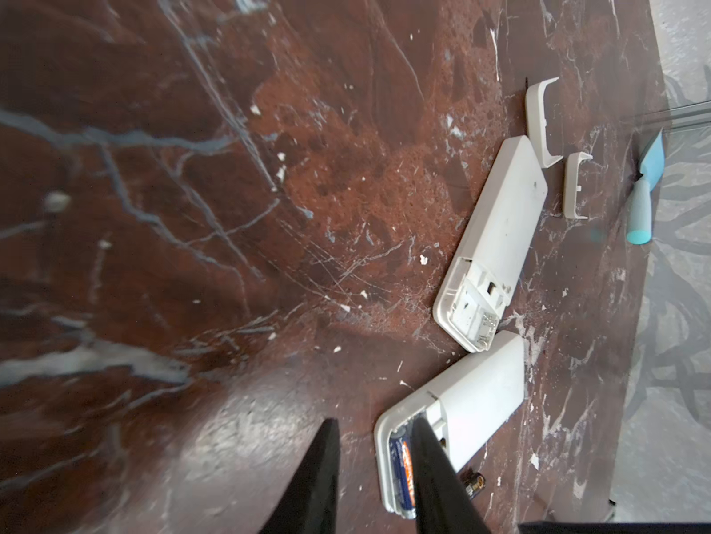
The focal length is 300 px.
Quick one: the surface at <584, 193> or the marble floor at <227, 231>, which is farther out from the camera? surface at <584, 193>
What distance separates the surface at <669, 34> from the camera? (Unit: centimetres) 44.2
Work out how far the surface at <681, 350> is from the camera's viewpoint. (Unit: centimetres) 51.0
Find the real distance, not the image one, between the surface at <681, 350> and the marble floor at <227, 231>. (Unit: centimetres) 77.9
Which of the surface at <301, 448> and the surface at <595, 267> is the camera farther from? surface at <595, 267>
